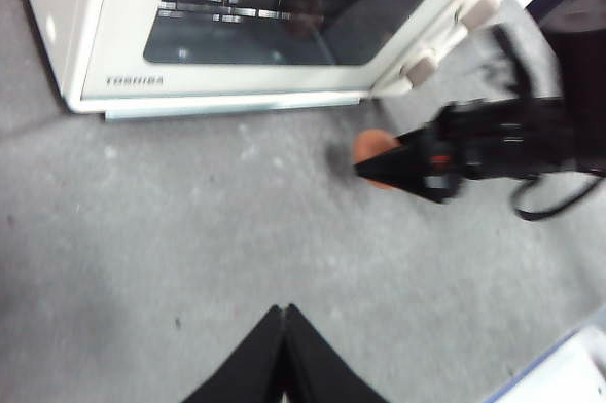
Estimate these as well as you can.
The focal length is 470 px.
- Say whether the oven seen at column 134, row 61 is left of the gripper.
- yes
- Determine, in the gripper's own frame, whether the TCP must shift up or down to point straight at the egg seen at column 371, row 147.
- down
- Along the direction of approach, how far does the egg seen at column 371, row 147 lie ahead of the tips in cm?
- 33.6 centimeters
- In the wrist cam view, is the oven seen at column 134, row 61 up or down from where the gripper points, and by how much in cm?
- 5.2 centimeters up
